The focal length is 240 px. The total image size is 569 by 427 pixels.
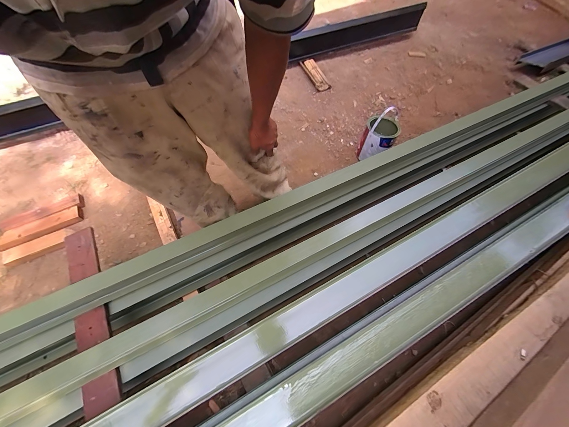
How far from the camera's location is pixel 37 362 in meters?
0.884

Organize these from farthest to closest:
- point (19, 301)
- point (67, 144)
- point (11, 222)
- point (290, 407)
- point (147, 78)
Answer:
point (67, 144) > point (11, 222) > point (19, 301) > point (290, 407) > point (147, 78)

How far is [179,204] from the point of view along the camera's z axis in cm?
65.2

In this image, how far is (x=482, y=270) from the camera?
0.863 meters

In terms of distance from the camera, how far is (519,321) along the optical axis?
715 mm

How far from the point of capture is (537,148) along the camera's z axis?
159.1 centimetres

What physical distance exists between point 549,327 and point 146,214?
1.551 m

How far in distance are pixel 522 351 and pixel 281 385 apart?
655 mm

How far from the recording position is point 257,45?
16.25 inches

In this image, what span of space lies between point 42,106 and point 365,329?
2099mm

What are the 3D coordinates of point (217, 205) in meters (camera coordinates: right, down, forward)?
(-0.230, -0.029, 0.831)

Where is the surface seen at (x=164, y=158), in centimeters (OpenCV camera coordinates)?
(-28.0, -12.7, 56.5)

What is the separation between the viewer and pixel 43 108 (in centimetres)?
146.7

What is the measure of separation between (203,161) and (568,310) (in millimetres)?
1132

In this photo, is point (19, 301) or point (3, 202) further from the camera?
point (3, 202)

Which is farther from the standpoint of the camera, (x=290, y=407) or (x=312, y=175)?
(x=312, y=175)

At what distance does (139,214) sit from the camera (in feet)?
3.901

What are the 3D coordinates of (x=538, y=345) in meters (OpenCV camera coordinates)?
(0.696, 0.359, 0.665)

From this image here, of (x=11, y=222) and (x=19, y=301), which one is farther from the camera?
(x=11, y=222)

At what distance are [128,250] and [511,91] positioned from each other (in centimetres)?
240.5

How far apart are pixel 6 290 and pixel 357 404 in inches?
57.74

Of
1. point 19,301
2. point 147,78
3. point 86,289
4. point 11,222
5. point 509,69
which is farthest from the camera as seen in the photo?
point 509,69

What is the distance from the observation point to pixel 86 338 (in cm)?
71.5
